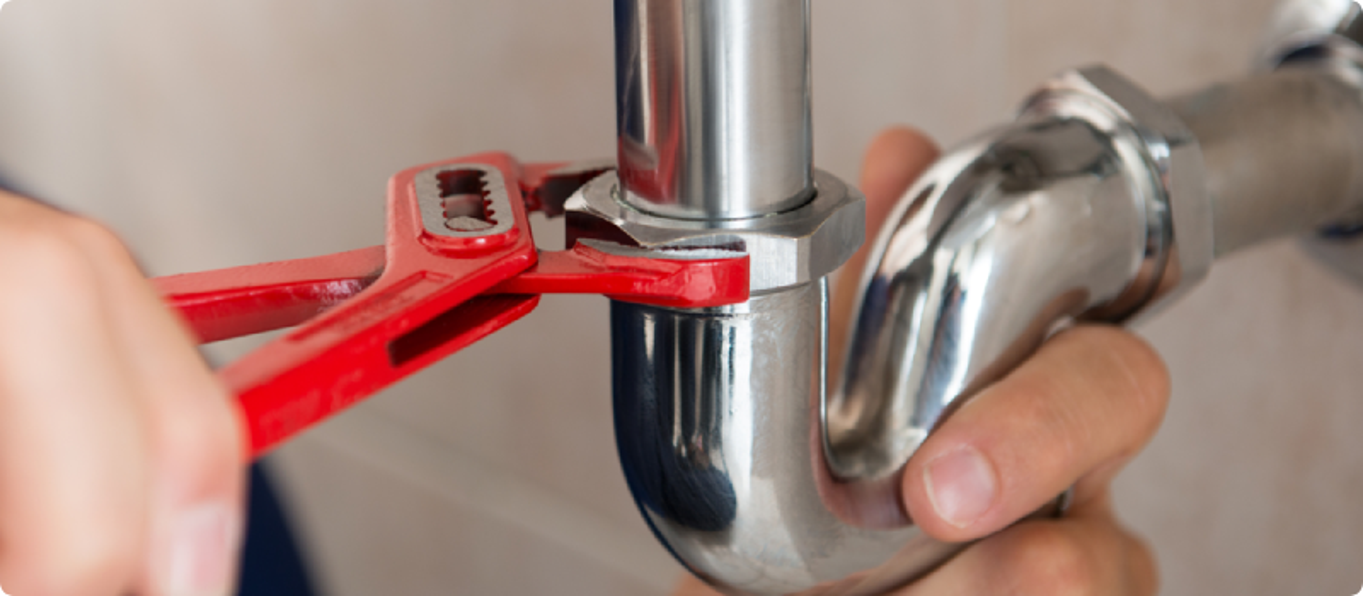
The camera's distance to the red pipe wrench located at <419, 292> is greater than its distance to point <203, 498> by 5.0 centimeters.
The camera's distance to the chrome compression nut located at <760, 235> is greater than its distance to point <80, 508> by 7.9 centimeters.
The estimated depth of point <794, 353> from the camera is 28.0 centimeters.
